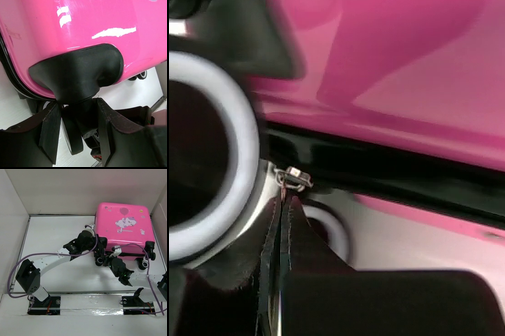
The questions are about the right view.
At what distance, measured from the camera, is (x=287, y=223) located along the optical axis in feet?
0.370

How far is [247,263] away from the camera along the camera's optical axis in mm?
81

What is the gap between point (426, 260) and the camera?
230 millimetres

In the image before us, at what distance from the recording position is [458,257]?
22.6 cm

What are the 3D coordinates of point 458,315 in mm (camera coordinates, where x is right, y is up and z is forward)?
(10, -13, 33)

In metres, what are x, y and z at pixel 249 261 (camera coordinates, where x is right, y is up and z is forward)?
(-0.020, -0.022, 0.082)

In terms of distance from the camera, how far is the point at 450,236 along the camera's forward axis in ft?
0.759

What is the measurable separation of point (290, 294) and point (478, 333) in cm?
1.6

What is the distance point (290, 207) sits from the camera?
131 mm

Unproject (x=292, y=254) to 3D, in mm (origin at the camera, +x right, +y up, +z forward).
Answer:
(-11, -21, 87)

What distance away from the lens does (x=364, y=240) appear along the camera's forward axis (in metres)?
0.240

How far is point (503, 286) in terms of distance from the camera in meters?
0.214

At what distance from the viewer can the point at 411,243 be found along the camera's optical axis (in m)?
0.234
